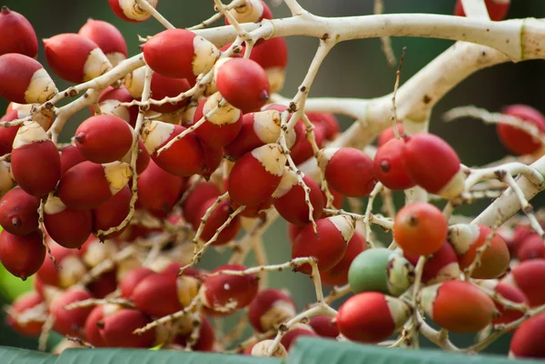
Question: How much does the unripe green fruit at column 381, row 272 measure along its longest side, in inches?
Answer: 1.0 inches

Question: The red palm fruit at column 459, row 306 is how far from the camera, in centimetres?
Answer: 40.4 centimetres

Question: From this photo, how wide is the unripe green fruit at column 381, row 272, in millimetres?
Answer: 17 millimetres

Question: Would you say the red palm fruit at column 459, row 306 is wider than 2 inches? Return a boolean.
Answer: False

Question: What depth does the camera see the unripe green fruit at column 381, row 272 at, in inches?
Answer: 16.3 inches

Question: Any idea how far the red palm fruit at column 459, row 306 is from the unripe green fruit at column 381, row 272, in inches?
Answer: 1.3 inches

